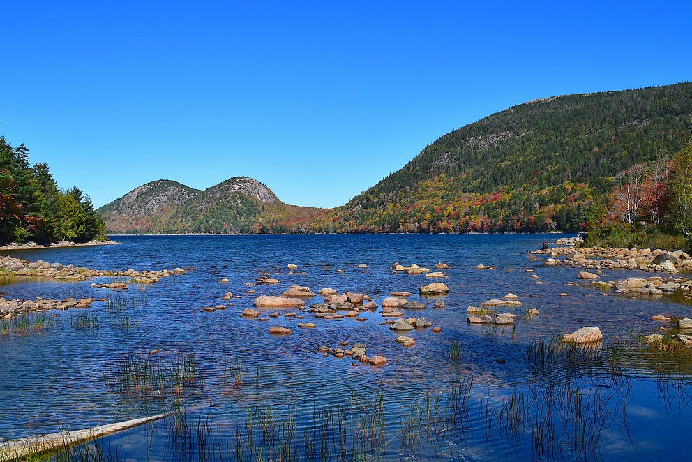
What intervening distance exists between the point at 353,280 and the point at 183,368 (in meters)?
32.0

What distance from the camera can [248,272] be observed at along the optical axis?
5786 centimetres

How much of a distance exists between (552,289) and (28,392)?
34.7 meters

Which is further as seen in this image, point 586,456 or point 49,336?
point 49,336

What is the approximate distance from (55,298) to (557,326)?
29.6 metres

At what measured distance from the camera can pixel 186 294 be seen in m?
37.9

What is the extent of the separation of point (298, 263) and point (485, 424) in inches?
2414

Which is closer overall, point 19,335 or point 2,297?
point 19,335

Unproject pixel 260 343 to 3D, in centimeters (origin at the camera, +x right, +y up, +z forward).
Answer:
(-360, -467, 2186)

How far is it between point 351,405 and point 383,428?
5.60 ft

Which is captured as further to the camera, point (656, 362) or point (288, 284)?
point (288, 284)

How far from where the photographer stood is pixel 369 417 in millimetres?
12968

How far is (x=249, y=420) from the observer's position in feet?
40.6

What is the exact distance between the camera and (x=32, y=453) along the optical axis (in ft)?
30.8

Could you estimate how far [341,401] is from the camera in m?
14.1

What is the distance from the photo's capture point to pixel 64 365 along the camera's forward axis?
1750cm

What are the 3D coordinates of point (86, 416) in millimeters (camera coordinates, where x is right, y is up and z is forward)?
(-6319, -4510, 12519)

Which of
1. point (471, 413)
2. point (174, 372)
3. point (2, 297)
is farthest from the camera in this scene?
point (2, 297)

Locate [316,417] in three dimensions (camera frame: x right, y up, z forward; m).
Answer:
(-0.74, -4.51, 12.87)

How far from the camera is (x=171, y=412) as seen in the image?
12919 mm

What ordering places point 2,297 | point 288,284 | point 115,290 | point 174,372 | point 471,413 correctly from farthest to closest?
point 288,284, point 115,290, point 2,297, point 174,372, point 471,413

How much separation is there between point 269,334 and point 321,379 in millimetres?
7772

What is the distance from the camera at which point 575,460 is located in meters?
10.7
